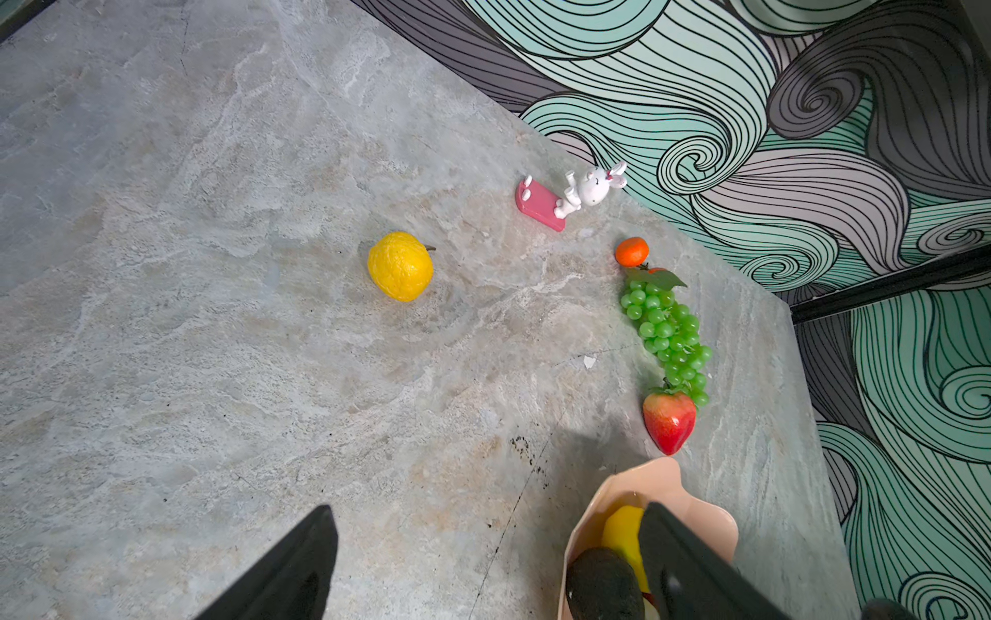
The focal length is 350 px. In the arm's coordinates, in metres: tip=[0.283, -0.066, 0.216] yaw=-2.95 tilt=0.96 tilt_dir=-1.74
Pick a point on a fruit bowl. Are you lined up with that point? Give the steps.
Fruit bowl: at (648, 483)
Going straight down, the gripper lands at: (359, 494)
Error right in the picture ≈ 0.269 m
Error up in the picture ≈ 0.005 m
Picture right, in the arm's axes = (cos(yaw), sin(yaw)) = (cos(-2.95), sin(-2.95)) = (-0.982, -0.190)
Picture up, in the arm's axes = (-sin(yaw), cos(yaw)) = (0.190, -0.982)
Move = error right * picture right + error up * picture up = 0.269 * (-0.982, -0.190) + 0.005 * (0.190, -0.982) = (-0.263, -0.056) m
Target = tip + move = (0.283, -0.066) + (-0.263, -0.056) = (0.020, -0.122) m
Length of the move = sqrt((-0.263)^2 + (-0.056)^2) = 0.269 m
Lined up (within 0.02 m)? 0.269 >= 0.02, so no
